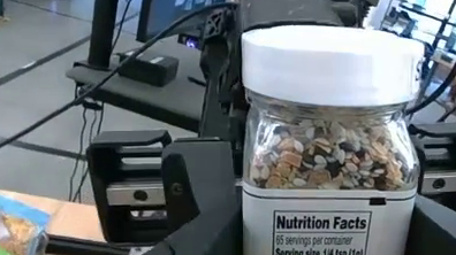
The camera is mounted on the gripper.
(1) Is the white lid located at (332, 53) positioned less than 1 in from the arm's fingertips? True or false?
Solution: false
